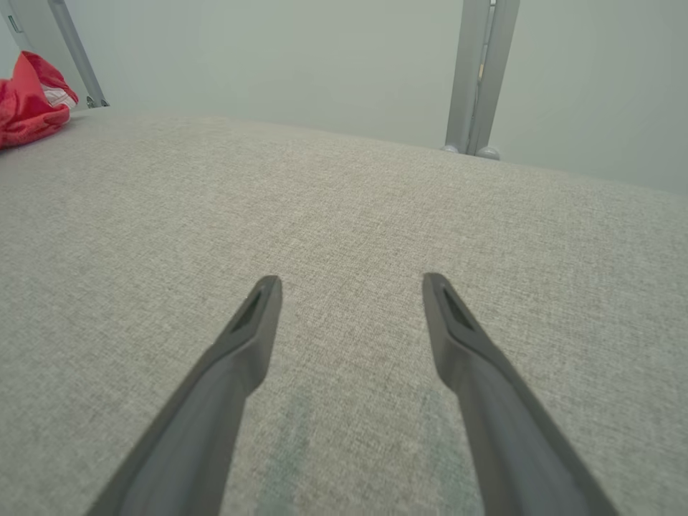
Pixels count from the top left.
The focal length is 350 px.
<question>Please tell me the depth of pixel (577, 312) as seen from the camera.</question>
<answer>About 15.9 cm</answer>
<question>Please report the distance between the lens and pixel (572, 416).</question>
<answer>About 12.4 cm</answer>
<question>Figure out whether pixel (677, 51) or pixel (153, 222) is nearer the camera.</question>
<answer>Pixel (153, 222)</answer>
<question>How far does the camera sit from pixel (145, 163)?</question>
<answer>About 29.6 cm</answer>
